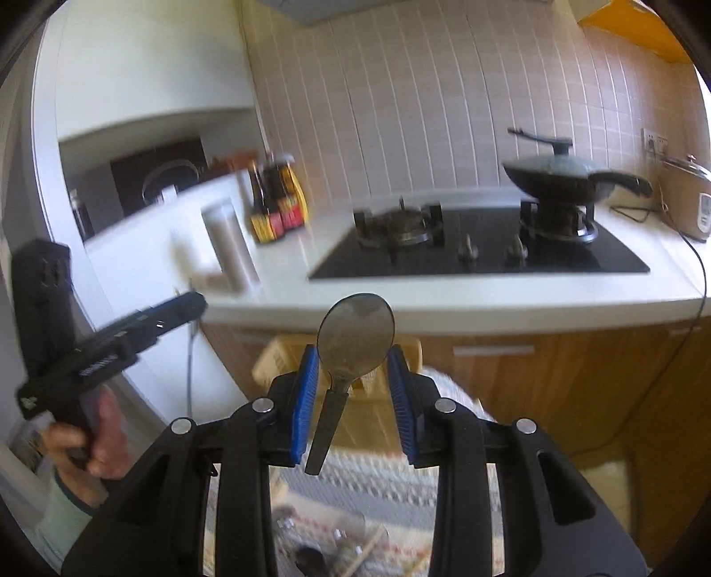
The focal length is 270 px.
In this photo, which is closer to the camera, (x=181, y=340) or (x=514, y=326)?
(x=514, y=326)

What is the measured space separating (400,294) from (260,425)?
391 mm

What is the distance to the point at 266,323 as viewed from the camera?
524mm

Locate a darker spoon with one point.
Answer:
[355,340]

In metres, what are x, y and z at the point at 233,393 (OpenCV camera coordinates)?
(-0.366, 0.318, 0.729)

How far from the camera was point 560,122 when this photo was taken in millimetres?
568

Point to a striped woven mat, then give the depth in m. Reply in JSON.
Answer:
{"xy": [374, 484], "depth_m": 0.283}

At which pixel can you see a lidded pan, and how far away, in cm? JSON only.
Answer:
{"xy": [560, 178], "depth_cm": 38.9}

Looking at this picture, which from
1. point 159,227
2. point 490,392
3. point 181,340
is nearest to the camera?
point 490,392

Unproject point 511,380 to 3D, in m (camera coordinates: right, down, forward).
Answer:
(0.305, 0.177, 0.446)

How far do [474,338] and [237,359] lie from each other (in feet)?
1.897

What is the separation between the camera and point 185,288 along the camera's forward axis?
1.963ft

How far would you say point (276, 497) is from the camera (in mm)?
284

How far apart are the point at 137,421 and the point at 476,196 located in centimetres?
126.2

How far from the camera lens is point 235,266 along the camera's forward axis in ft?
1.699

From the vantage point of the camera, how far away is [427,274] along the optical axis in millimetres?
475

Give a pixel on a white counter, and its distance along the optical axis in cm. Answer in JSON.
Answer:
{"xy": [488, 301], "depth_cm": 37.5}

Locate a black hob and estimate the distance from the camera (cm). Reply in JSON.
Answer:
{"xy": [485, 257], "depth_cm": 48.0}

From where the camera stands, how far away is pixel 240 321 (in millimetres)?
551

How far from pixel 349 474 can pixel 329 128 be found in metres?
0.962

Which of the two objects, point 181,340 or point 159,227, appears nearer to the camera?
point 159,227

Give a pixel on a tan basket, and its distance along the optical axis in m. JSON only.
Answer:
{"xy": [355, 399], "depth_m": 0.250}

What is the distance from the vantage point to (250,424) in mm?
65
